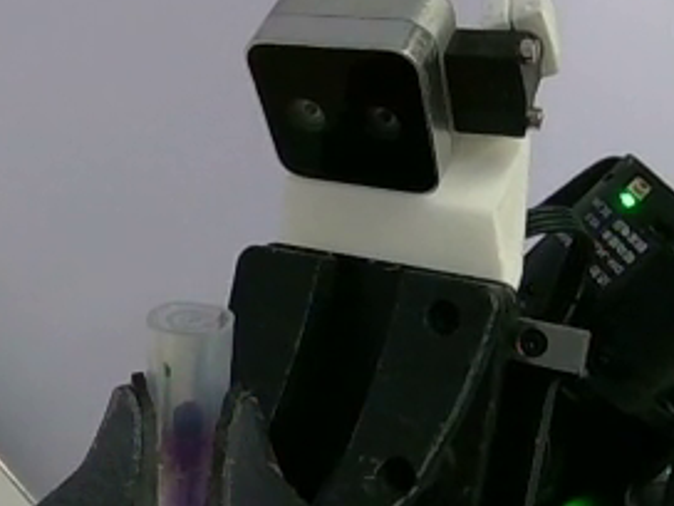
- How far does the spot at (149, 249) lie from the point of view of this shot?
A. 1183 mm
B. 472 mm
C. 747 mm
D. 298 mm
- C
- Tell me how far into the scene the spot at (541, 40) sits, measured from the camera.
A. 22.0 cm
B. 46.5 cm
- A
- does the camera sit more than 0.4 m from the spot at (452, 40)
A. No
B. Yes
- A
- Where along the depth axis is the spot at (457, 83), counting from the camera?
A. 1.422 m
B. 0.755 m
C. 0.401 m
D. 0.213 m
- D
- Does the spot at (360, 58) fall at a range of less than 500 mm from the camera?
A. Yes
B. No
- A
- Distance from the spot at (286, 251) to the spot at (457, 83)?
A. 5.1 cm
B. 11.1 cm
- A
